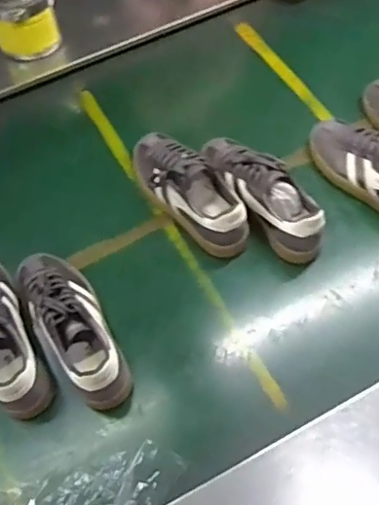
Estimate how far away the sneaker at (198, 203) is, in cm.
84.5
